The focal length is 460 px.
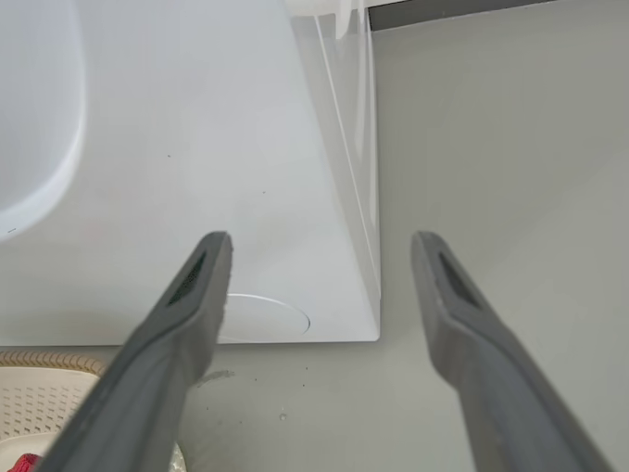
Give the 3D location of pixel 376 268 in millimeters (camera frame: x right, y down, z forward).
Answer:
(60, 31, 443)

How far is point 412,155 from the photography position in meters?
0.62

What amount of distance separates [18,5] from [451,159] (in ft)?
1.67

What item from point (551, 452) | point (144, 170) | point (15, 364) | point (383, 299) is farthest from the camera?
point (383, 299)

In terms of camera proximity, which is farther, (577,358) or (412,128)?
(412,128)

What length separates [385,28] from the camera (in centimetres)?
80.6

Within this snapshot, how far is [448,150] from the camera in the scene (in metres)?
0.60

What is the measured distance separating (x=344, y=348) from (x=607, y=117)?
0.45 meters

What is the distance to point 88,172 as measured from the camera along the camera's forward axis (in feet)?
0.85

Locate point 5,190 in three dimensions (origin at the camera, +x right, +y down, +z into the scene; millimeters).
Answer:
(-215, -32, 311)

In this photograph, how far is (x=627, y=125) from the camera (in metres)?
0.56

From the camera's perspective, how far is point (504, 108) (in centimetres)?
62.3

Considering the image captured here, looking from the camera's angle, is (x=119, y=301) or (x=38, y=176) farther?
(x=119, y=301)

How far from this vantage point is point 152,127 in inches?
8.96

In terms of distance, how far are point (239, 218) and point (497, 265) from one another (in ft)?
1.06

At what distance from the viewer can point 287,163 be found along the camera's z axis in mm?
244

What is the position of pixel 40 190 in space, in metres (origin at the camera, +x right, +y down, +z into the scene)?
(-0.184, -0.031, 0.301)

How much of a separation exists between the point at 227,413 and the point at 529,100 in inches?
21.89

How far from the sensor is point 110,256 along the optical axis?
336 millimetres

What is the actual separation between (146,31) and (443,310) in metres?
0.17

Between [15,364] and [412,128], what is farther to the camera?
[412,128]

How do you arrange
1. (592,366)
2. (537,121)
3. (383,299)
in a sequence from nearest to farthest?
(592,366), (383,299), (537,121)

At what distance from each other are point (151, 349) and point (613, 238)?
0.53m
